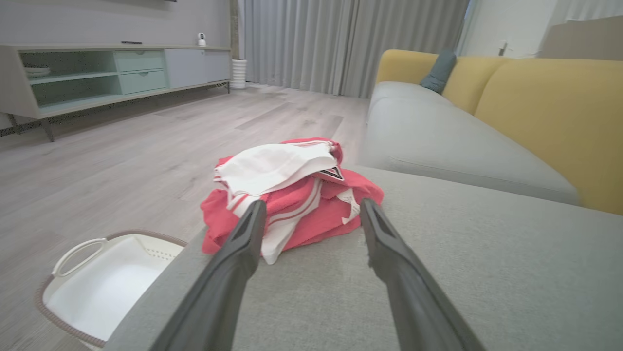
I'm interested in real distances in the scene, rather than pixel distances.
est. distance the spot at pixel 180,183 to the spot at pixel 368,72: 3.3 m.
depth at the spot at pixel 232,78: 3.1 m.
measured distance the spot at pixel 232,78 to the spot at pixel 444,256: 3.4 m.
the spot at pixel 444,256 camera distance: 0.3 m.
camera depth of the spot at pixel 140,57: 1.7 m.
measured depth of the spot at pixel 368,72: 3.5 m.
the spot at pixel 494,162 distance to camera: 0.7 m.
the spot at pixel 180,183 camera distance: 1.1 m.
